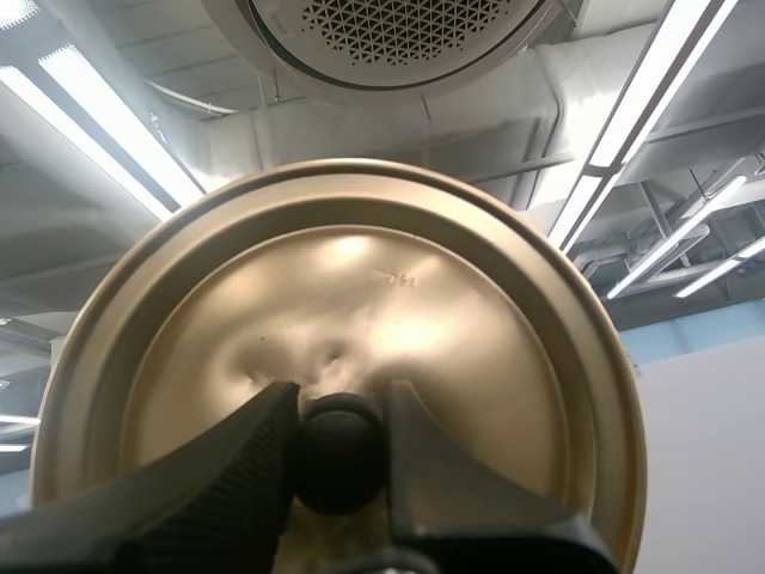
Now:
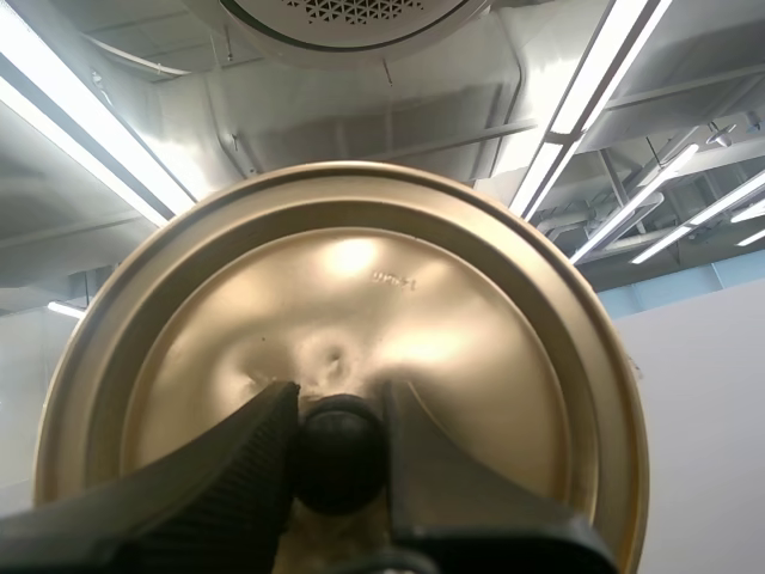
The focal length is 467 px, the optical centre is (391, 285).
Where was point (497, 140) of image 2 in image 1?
[535, 173]
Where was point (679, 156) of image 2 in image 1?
[725, 187]
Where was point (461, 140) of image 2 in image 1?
[498, 173]
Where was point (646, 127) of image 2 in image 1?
[689, 159]
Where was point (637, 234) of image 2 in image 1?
[681, 268]
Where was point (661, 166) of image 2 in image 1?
[706, 198]
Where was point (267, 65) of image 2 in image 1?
[310, 103]
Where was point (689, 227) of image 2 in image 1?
[737, 261]
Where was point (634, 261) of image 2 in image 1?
[678, 295]
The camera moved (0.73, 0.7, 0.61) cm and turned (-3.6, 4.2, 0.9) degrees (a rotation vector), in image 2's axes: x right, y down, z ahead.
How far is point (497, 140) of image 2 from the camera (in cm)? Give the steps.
In image 1: (535, 173)
Lens distortion: small
Without the rotation = (535, 173) rotated by (3.6, -4.2, -0.9) degrees = (498, 142)
Disparity in y = 142 - 140 = 2 px, too small to triangulate
Depth by eye ~ 249.5 cm
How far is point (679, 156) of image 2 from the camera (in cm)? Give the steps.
In image 1: (725, 187)
Lens distortion: small
Without the rotation = (725, 187) rotated by (3.6, -4.2, -0.9) degrees = (679, 157)
Disparity in y = 157 - 156 = 1 px, too small to triangulate
Depth by eye ~ 328.7 cm
